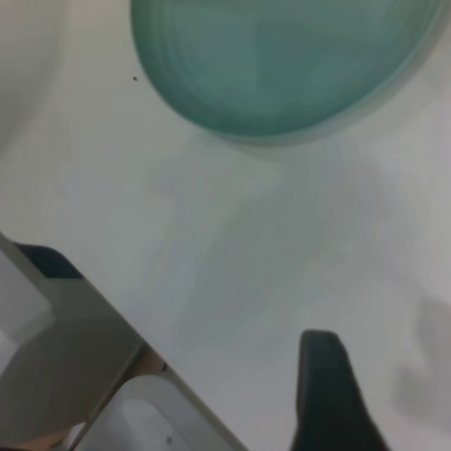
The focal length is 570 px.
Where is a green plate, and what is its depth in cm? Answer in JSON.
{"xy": [246, 68], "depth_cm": 35.5}
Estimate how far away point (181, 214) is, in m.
0.370
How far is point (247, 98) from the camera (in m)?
0.352
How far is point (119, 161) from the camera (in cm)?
39.7
